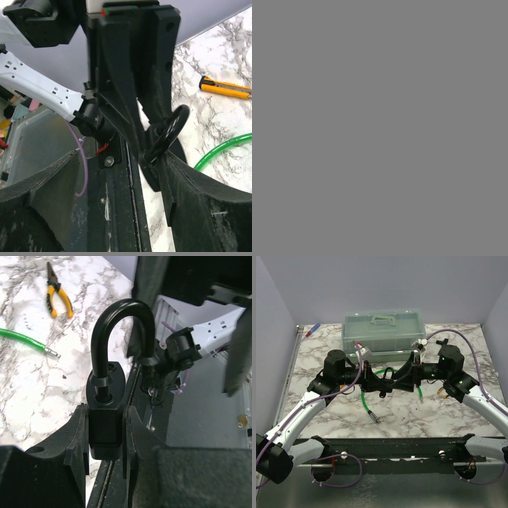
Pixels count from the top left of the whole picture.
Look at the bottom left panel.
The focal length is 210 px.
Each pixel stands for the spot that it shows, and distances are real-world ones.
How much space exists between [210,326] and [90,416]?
0.422 meters

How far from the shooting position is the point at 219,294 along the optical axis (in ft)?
0.543

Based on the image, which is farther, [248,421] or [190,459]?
[248,421]

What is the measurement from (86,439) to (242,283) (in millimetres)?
158

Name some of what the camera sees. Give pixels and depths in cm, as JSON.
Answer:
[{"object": "padlock", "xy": [104, 393], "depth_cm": 12.1}]

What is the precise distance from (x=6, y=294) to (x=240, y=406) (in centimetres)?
85.8

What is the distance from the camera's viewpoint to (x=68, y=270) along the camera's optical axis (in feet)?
1.775

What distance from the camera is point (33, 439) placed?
34.2 cm

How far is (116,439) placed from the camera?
5.14 inches

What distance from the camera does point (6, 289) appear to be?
1.356 ft

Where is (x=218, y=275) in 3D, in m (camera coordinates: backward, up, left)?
(-0.151, 0.077, -0.067)

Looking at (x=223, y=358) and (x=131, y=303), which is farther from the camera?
(x=223, y=358)

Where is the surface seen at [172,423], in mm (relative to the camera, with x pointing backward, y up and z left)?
(-557, -112, -126)

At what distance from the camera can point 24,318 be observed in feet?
1.356

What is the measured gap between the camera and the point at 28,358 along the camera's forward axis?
0.389 metres

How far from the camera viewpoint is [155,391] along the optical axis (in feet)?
1.818

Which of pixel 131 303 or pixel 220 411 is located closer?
pixel 131 303

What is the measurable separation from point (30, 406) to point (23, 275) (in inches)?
11.95
